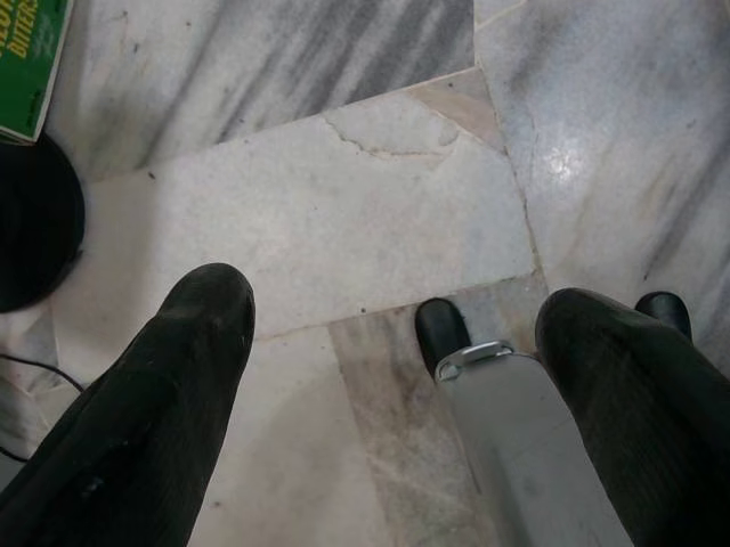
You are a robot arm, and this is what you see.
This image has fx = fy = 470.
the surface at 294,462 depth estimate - 68.0 centimetres.
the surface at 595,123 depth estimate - 61.7 centimetres.
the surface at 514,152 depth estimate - 62.7 centimetres.
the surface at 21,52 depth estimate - 60.1 centimetres.
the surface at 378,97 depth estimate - 63.7 centimetres.
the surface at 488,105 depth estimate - 62.5 centimetres.
